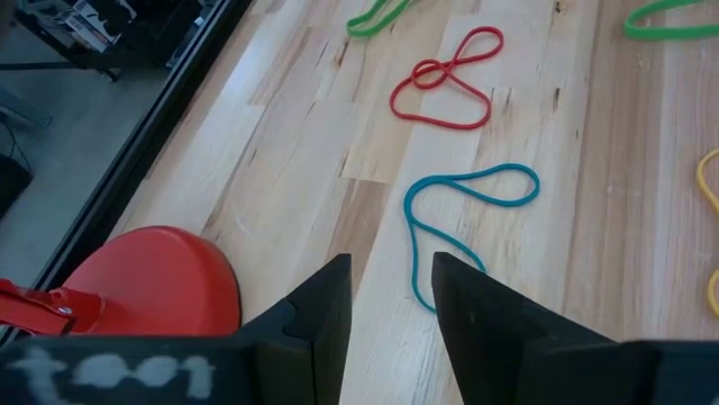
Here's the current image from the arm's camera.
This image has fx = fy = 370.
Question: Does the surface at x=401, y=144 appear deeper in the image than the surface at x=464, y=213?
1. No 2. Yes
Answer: 2

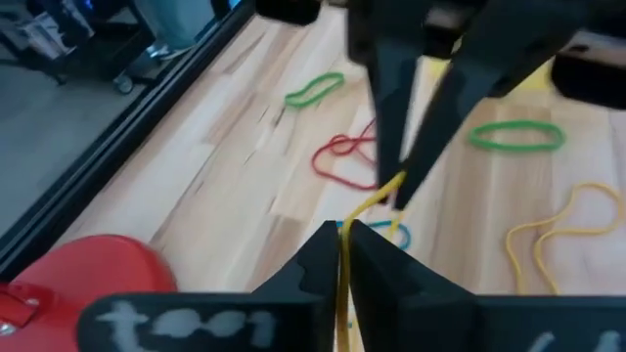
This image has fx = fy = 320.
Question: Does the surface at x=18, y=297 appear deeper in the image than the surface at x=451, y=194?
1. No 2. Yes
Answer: 1

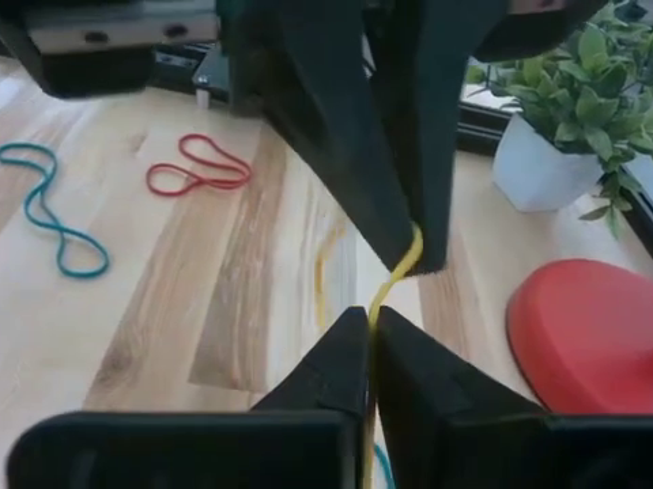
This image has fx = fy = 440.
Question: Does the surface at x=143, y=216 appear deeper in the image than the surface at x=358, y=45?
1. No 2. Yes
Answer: 2

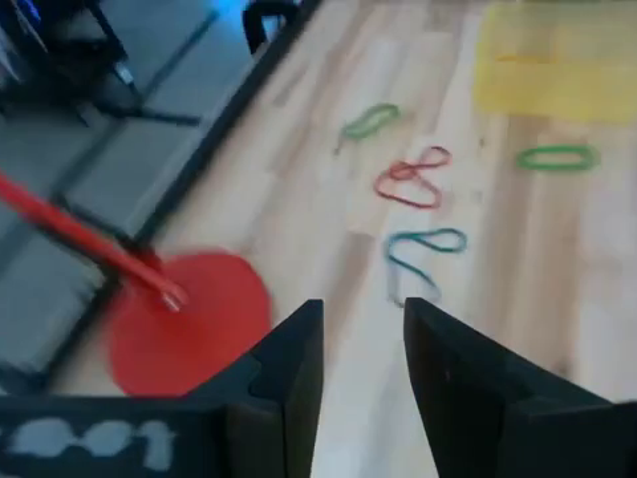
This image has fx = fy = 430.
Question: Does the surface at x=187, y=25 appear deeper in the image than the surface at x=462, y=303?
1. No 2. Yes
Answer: 2

